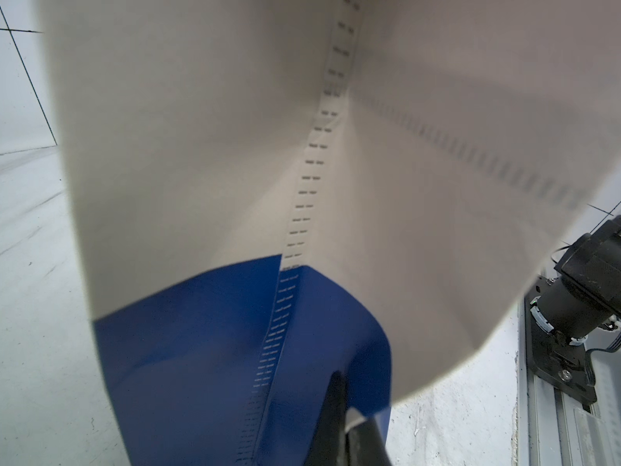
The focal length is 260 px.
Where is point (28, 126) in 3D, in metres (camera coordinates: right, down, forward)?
(-0.436, -0.156, 0.461)

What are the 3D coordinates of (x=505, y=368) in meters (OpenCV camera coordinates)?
(0.224, 0.146, 0.277)

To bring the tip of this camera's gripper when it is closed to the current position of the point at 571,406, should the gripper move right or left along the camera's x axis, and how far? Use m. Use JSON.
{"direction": "right", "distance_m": 0.274}

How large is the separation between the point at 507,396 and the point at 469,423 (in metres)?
0.063

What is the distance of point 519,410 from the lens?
0.245 meters

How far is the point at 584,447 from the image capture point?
22.6 cm

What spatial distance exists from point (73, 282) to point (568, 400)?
531mm

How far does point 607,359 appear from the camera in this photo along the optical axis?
0.995ft

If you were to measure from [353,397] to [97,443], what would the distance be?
0.695 feet

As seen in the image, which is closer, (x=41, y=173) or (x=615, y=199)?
(x=41, y=173)

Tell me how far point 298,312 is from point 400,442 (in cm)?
19.0

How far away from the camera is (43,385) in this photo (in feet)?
0.702

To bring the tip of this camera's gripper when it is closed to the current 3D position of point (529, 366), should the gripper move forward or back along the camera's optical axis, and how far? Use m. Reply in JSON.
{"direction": "forward", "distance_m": 0.188}

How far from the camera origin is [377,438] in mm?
63

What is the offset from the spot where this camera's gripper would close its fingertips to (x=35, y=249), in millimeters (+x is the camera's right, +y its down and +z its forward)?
(-292, -35, 208)

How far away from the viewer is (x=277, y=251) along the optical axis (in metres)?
0.092

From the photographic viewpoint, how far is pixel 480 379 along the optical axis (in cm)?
26.4

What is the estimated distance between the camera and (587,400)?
25.5 cm

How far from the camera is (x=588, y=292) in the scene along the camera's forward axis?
10.79 inches

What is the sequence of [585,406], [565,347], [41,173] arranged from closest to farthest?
[585,406] < [565,347] < [41,173]

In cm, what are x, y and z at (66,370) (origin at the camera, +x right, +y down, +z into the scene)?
(-18.7, 9.9, 22.4)

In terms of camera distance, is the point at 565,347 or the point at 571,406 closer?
the point at 571,406

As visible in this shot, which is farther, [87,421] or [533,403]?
[533,403]

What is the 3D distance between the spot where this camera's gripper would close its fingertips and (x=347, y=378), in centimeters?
1.2

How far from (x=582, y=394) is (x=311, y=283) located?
0.370m

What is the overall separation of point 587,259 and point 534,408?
16.6cm

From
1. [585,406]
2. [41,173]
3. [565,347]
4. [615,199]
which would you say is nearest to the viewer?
[585,406]
